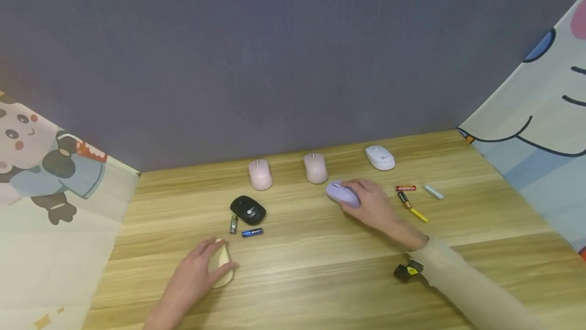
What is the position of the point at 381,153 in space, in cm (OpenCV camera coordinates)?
(25.6, -3.7, 60.2)

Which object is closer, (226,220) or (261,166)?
(226,220)

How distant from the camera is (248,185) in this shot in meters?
0.609

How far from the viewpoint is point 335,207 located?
532mm

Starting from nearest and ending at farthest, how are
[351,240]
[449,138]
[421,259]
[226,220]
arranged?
[421,259] → [351,240] → [226,220] → [449,138]

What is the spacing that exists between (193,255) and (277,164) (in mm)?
338

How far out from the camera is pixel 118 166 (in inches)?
23.19

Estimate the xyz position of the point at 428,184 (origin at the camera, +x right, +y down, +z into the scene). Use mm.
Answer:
(355, 56, 552)

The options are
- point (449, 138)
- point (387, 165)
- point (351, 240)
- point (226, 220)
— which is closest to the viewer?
point (351, 240)

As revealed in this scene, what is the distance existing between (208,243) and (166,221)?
0.163 metres

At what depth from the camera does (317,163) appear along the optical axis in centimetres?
60.0

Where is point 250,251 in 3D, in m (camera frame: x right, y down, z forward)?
(-0.090, 0.214, 0.479)

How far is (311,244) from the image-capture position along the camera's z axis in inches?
18.65

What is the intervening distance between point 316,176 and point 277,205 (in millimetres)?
135

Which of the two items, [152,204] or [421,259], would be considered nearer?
[421,259]

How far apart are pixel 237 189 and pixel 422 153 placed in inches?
21.79

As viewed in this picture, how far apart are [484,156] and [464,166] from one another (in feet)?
0.267

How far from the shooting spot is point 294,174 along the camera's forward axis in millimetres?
615

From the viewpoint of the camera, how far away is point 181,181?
2.056 feet

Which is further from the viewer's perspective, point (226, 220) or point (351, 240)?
point (226, 220)

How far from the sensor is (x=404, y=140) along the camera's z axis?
67.8cm

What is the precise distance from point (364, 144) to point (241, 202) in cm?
42.1

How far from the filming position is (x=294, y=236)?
0.490 metres
